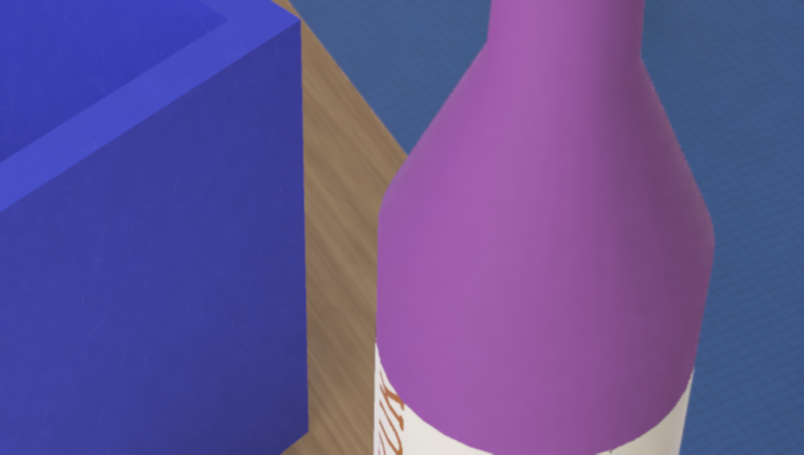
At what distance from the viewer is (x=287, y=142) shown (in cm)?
57.0

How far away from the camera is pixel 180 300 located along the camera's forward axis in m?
0.570

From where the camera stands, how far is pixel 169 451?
60.7 cm

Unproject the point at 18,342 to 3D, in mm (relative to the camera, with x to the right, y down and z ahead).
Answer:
(-97, 29, 524)

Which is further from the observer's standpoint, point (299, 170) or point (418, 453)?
point (299, 170)

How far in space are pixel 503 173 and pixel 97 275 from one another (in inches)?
5.75

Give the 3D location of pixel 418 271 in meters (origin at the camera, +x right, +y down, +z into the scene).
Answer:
(0.004, 0.010, 0.450)

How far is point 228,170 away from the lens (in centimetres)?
55.5

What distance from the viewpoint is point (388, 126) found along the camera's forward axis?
6.089 ft

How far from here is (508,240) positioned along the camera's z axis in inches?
17.12

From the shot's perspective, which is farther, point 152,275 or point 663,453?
point 152,275

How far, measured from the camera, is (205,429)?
61.6 centimetres

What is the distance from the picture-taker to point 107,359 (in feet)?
1.831

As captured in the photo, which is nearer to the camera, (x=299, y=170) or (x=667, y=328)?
(x=667, y=328)

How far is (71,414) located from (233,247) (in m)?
0.064

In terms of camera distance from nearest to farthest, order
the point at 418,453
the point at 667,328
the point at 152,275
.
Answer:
the point at 667,328, the point at 418,453, the point at 152,275

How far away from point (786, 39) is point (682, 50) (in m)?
0.102

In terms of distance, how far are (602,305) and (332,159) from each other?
325mm

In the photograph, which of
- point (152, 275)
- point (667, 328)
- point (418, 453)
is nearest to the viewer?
point (667, 328)

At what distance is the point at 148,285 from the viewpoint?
55.5 centimetres

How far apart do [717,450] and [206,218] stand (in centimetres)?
109.8

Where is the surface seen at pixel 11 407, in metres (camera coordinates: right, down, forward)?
(-0.101, 0.046, 0.536)

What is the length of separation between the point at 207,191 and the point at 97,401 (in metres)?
0.066
